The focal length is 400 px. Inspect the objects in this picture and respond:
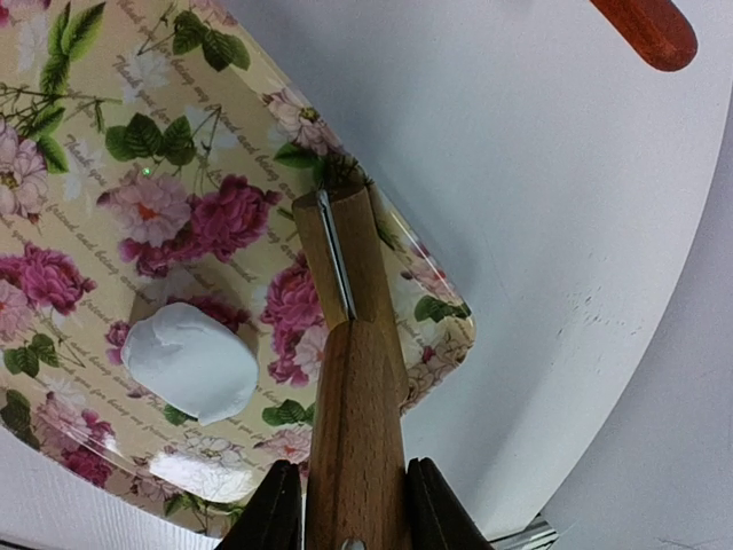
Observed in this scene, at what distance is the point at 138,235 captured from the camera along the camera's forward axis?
0.467ft

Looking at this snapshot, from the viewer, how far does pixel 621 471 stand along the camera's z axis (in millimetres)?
332

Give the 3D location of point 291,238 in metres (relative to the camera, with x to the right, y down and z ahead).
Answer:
(-0.028, -0.016, 0.166)

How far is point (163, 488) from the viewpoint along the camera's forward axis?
0.193m

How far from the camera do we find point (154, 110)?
12.8cm

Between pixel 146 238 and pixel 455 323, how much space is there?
0.527 ft

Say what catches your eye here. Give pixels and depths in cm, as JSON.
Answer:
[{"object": "wooden roller", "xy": [347, 344], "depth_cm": 12.2}]

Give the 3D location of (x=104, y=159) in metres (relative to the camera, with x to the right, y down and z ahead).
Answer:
(-0.098, -0.045, 0.127)

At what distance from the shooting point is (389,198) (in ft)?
0.579

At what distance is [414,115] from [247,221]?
0.284 feet

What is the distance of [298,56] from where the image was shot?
5.56 inches

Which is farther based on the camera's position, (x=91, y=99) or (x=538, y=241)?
(x=538, y=241)

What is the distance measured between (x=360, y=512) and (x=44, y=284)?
15.6cm

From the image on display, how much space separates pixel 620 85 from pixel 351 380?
0.251 metres

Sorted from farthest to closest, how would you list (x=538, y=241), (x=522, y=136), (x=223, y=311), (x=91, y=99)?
(x=538, y=241) → (x=522, y=136) → (x=223, y=311) → (x=91, y=99)

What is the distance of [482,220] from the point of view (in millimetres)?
199

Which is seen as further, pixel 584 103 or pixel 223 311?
pixel 584 103

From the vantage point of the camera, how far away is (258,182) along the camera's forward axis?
152mm
